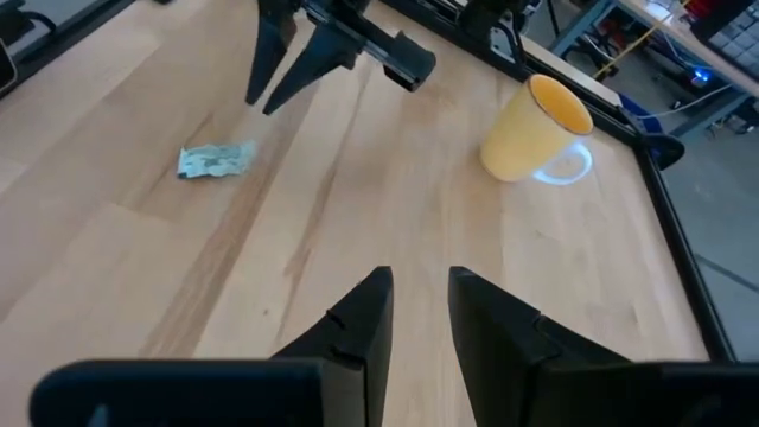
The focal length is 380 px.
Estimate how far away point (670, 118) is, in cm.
306.2
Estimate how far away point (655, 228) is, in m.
0.565
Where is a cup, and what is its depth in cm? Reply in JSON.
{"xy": [541, 129], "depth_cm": 38.5}
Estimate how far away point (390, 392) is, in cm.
26.9
